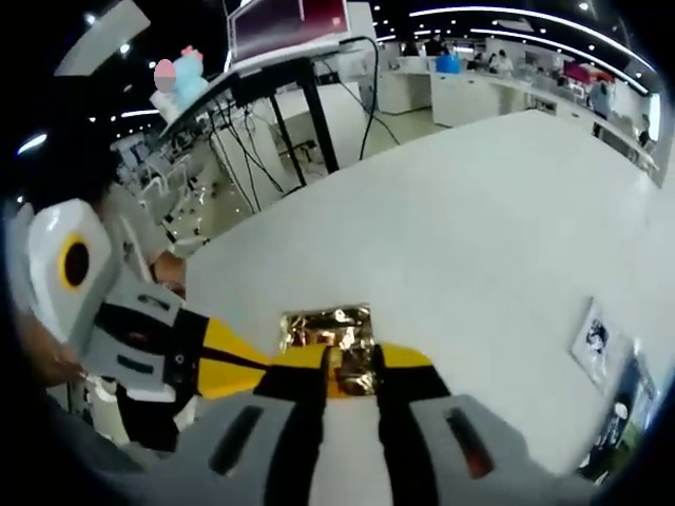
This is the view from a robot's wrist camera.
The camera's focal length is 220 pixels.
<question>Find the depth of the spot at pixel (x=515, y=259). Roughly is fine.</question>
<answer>14 centimetres</answer>
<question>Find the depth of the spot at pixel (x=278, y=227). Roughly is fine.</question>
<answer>23 centimetres</answer>
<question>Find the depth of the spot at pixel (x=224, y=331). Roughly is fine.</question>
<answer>11 centimetres</answer>
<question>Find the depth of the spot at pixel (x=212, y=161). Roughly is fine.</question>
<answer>322 centimetres</answer>
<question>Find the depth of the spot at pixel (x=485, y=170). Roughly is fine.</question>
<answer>24 centimetres</answer>
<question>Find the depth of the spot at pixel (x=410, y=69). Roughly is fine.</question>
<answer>232 centimetres</answer>
